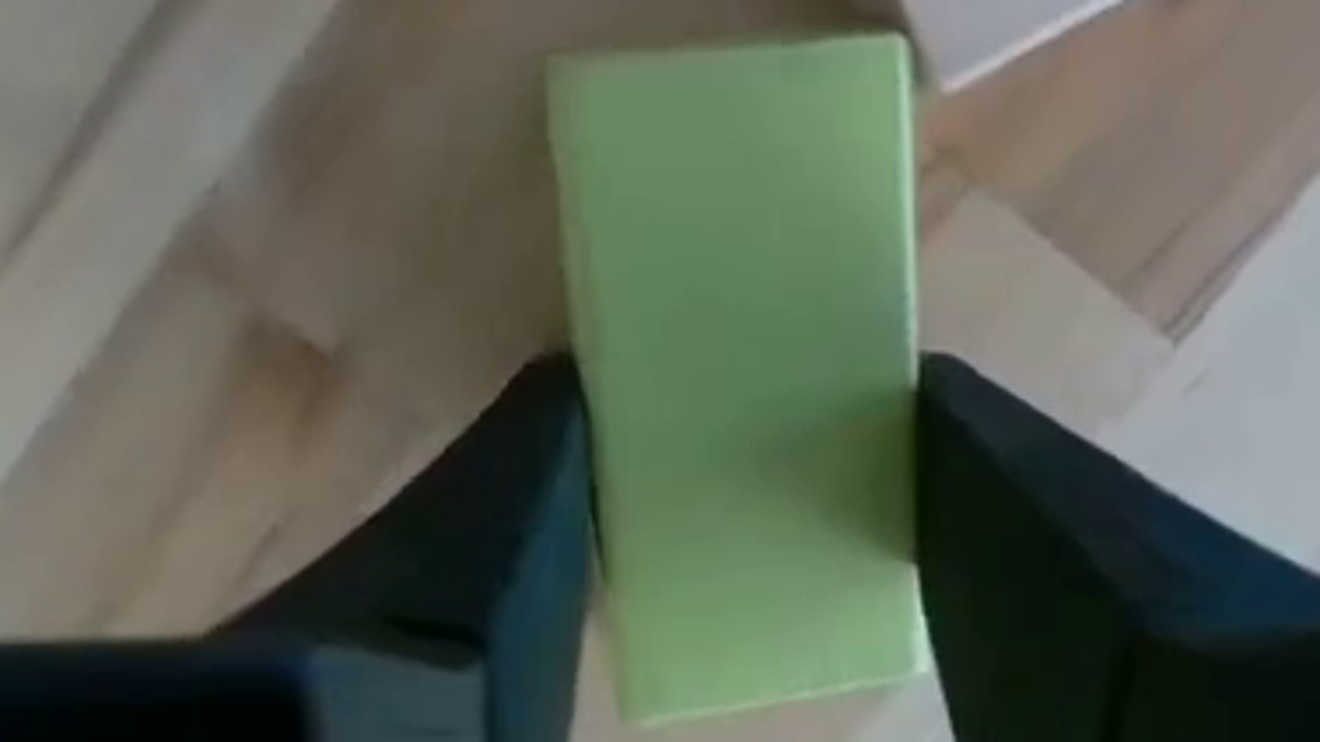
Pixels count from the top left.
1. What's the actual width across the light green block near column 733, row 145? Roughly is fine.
3 cm
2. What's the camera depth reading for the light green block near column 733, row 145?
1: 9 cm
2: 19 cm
1
